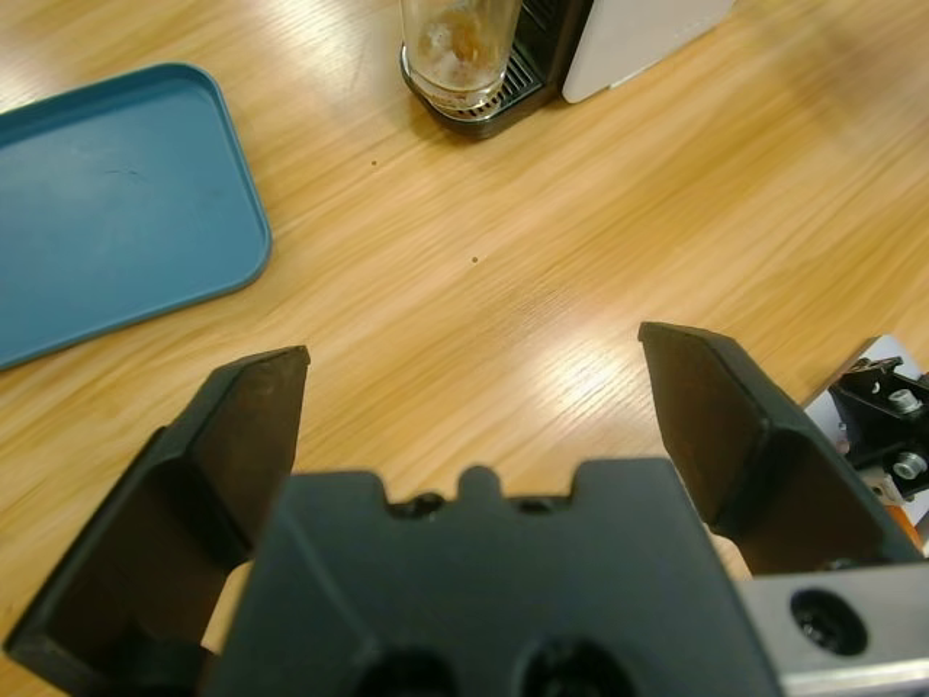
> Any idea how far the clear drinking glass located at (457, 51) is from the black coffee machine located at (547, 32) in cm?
Approximately 6.5 centimeters
